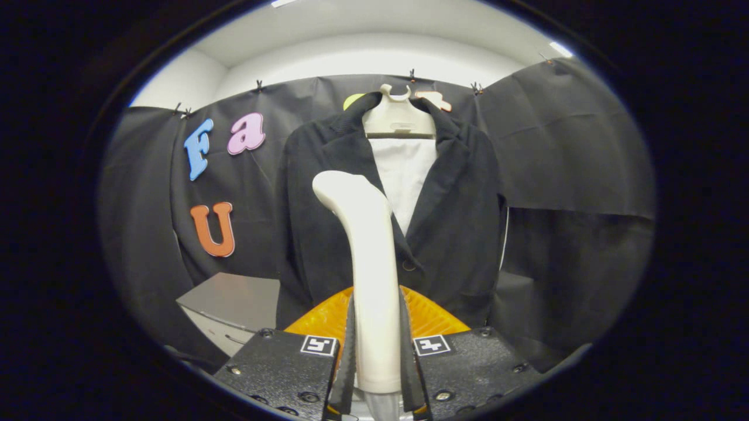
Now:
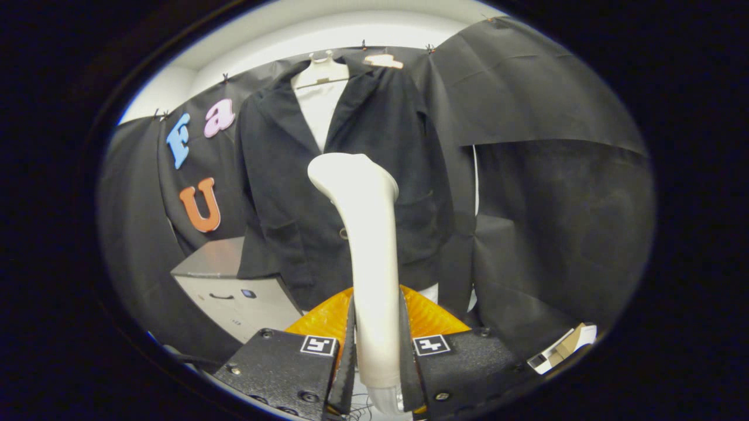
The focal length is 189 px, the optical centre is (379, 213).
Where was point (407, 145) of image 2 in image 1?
[487, 235]
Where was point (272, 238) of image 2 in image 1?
hidden
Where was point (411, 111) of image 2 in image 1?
[493, 196]
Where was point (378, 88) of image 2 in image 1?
[468, 161]
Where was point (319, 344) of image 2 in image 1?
on the gripper
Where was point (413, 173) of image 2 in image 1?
[487, 265]
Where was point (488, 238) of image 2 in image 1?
[507, 293]
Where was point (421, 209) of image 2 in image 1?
[485, 298]
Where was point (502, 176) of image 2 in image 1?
[532, 237]
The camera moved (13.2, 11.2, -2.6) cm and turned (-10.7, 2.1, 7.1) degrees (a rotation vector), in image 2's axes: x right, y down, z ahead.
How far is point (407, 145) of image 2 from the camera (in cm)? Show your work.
Same point in image 1: (487, 235)
Lens distortion: too large to triangulate
Depth ~ 32.9 cm
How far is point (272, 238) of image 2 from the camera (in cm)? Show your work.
Same point in image 1: hidden, so can't triangulate
Depth ~ 31.1 cm
